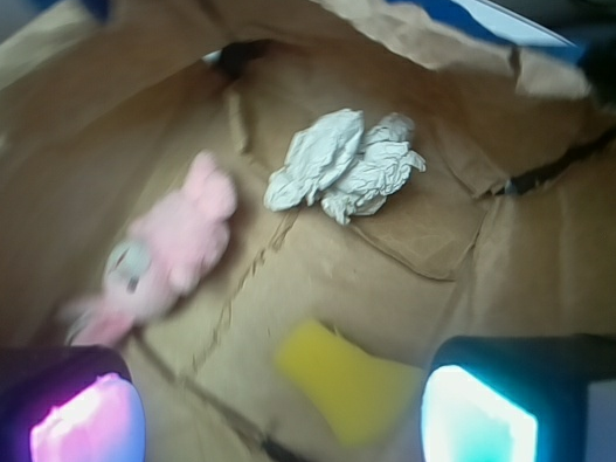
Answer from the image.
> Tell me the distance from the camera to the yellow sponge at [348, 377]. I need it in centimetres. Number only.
15.6
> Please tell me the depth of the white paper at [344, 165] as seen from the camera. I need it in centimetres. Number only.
15.3
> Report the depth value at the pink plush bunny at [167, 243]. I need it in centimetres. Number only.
16.5
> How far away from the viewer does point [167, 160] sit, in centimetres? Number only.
20.1
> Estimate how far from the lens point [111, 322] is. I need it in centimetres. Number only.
16.9
